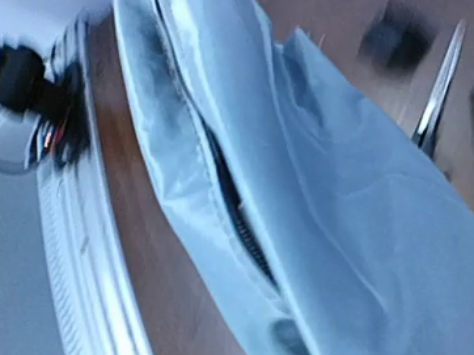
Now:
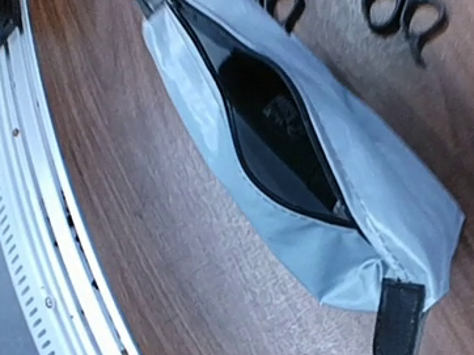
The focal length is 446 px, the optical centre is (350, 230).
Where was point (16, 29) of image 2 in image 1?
[85, 150]
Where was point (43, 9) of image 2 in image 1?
[110, 138]
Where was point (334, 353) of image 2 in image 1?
out of view
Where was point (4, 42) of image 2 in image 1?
[74, 160]
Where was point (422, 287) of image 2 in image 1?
moved
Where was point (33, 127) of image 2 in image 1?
[99, 242]
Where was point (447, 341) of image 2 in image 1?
out of view
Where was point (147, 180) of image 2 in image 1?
[200, 306]
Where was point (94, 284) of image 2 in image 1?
out of view
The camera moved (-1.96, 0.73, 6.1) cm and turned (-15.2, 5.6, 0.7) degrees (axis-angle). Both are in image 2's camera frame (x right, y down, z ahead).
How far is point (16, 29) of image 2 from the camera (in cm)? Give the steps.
Match in image 1: (85, 150)
Lens distortion: too large to triangulate
Depth by eye ≈ 35.7 cm
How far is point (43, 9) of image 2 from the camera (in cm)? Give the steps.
Match in image 1: (110, 138)
Lens distortion: too large to triangulate
Depth by eye ≈ 34.5 cm
